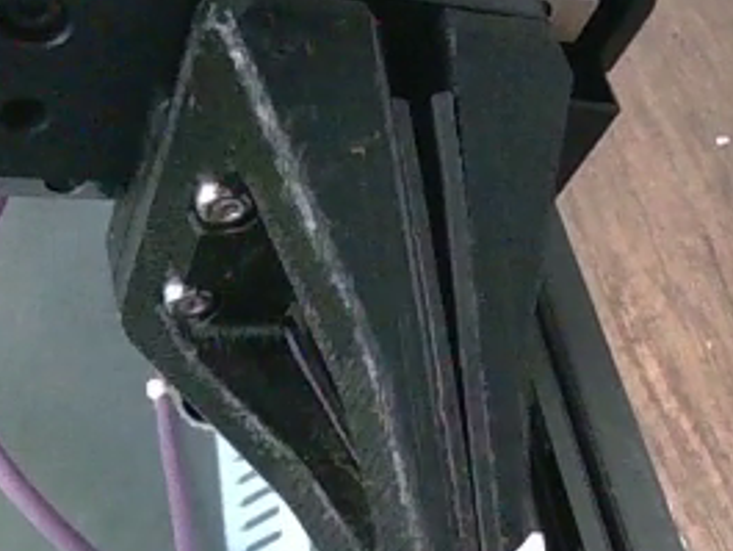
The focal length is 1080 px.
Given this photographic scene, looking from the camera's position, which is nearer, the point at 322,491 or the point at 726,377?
the point at 322,491

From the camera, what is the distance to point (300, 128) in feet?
0.412

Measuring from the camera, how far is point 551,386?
0.389 m

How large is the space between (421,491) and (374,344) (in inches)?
0.68

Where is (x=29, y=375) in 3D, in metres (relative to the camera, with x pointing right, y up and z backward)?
(-0.169, -0.052, -0.571)

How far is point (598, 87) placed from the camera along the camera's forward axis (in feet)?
0.580

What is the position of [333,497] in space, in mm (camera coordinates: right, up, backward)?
(-4, -28, -138)

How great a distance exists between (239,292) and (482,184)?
0.042 metres

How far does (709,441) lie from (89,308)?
1.131 ft

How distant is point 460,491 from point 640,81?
351 millimetres

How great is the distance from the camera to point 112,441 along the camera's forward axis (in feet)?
1.662

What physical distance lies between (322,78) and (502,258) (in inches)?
1.17

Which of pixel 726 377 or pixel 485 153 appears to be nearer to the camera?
pixel 485 153

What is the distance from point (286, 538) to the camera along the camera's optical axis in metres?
0.417

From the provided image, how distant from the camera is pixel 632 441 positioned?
1.165 ft

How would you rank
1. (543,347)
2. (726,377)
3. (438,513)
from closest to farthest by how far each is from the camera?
1. (438,513)
2. (726,377)
3. (543,347)

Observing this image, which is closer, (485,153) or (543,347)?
(485,153)

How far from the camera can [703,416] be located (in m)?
0.344

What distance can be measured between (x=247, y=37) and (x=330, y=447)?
54mm

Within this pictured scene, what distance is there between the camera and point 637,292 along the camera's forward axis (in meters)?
0.386

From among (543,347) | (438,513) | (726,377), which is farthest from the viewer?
(543,347)

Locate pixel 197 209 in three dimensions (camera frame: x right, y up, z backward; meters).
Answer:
(-0.021, 0.008, -0.142)

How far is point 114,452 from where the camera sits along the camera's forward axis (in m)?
0.502
